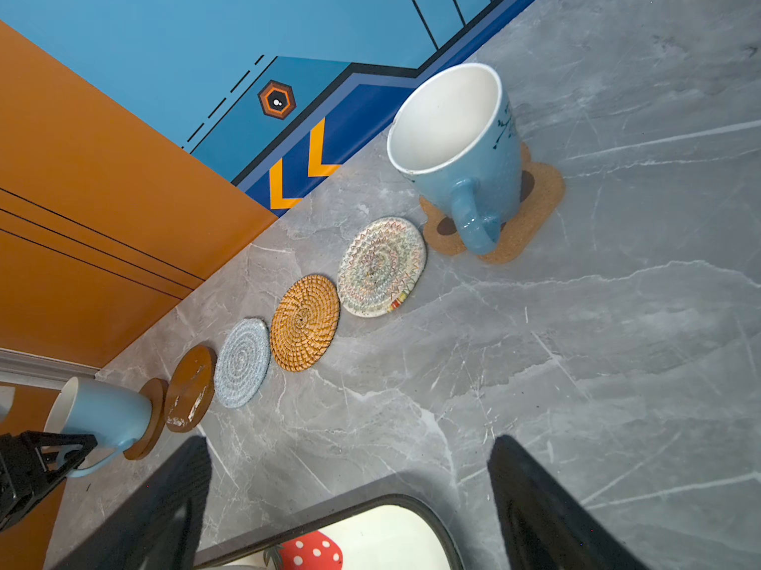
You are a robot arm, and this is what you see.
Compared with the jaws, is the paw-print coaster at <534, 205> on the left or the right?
Easy: right.

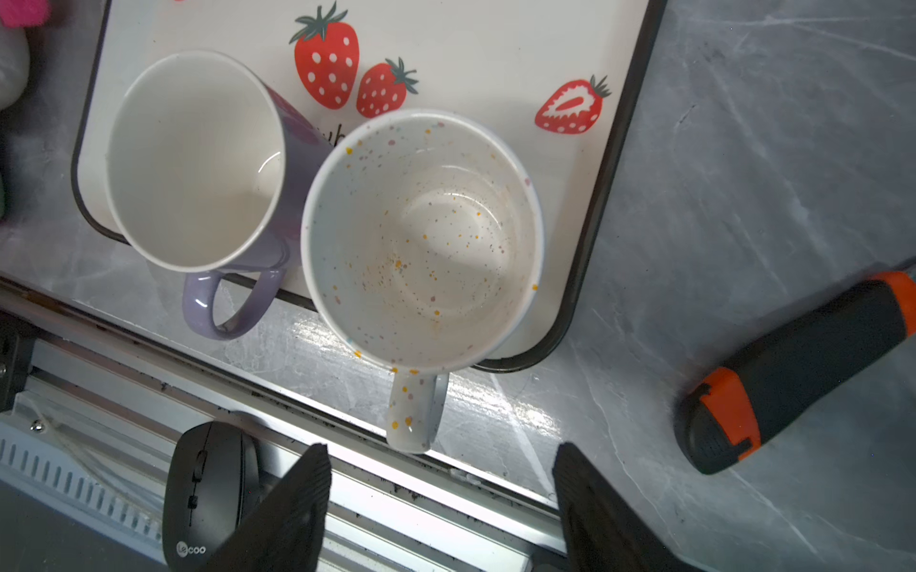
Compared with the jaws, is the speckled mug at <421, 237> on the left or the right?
Easy: left.

